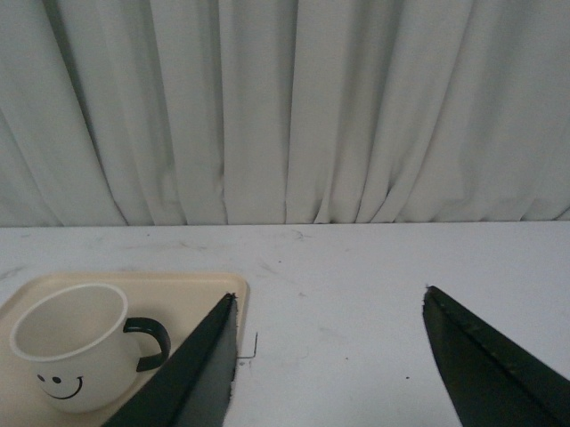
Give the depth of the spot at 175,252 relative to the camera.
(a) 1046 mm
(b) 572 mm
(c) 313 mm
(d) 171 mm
b
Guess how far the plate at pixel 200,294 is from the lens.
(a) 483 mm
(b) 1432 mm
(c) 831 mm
a
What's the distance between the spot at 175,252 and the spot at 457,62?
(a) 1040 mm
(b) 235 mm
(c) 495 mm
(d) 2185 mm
c
